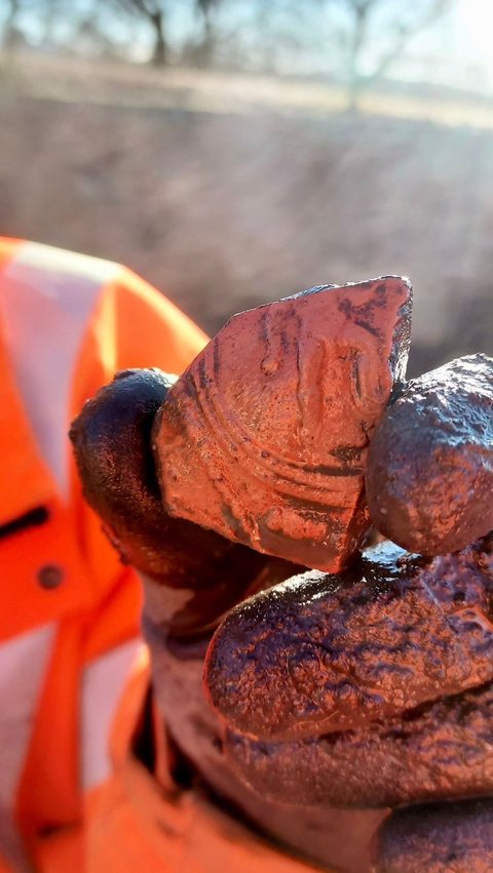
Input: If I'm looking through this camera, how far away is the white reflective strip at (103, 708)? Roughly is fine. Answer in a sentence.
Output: I'd say 34 cm.
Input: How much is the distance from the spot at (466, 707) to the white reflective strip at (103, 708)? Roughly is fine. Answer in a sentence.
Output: It comes to 18 cm.
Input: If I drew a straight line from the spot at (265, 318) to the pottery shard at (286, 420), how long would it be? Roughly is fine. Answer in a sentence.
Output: I get 2 cm.
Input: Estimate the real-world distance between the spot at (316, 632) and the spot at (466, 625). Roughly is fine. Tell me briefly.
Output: Estimated: 3 cm.
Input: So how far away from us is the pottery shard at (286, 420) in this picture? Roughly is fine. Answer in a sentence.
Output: I'd say 18 cm.
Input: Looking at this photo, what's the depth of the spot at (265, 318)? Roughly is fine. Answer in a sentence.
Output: It's 19 cm away.
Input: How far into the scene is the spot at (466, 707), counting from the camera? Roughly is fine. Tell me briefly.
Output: Roughly 18 cm.
